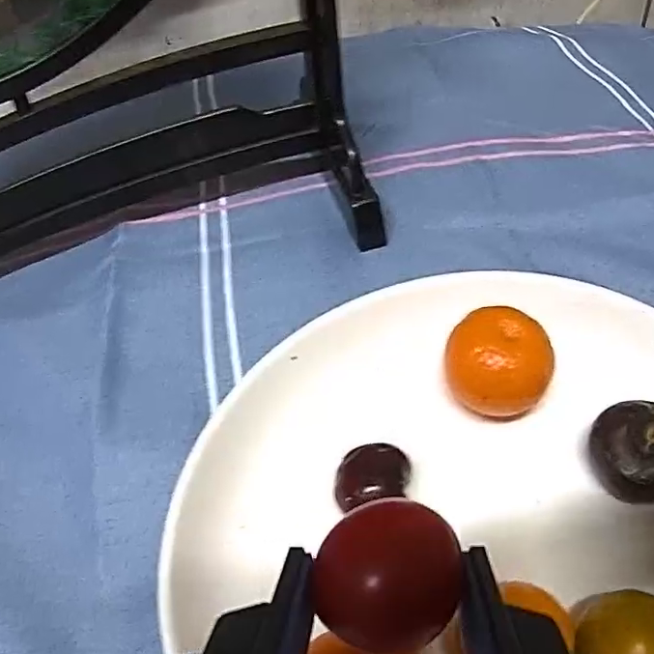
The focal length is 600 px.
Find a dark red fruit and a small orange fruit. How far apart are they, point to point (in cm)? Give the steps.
Dark red fruit: pixel (385, 572), depth ≈ 10.6 cm
Small orange fruit: pixel (498, 358), depth ≈ 22.5 cm
Offset across the image ≈ 6.6 cm
Depth offset = 22.5 − 10.6 = 11.9 cm
Distance = √(offset across the image² + depth offset²) = √(6.6² + 11.9²) = 13.6 cm
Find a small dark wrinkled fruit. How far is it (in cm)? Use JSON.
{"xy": [643, 454], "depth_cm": 21.3}
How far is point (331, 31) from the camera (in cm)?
26.9
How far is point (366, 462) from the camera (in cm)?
21.6
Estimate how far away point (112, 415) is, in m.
0.261
